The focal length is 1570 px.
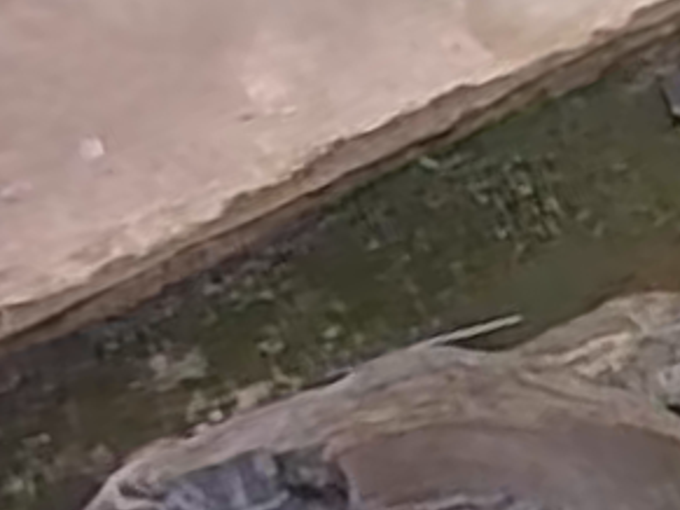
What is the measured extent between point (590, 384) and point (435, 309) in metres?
0.25

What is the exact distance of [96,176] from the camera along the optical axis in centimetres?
148.4

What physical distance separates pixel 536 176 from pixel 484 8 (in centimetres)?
22.6

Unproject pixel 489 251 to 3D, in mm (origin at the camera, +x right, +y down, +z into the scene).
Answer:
(145, -3, 1510)

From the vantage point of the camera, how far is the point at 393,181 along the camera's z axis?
154.4 centimetres

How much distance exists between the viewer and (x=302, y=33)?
1.63 meters

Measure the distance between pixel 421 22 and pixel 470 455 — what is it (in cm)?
65.9

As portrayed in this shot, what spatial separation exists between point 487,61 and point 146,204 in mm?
404

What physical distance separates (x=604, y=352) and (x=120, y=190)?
0.48m

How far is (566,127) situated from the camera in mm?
1598

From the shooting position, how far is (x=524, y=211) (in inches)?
60.41

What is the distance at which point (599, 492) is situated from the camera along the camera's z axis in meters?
1.10

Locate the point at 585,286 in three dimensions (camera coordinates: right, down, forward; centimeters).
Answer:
(22.9, 2.9, 145.0)

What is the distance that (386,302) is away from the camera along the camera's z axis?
1456 millimetres

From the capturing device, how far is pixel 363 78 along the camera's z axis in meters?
1.59

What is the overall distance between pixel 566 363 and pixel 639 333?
3.59 inches

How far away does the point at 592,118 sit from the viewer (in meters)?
1.61

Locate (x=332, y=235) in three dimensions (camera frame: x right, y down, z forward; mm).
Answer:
(-6, -19, 1492)
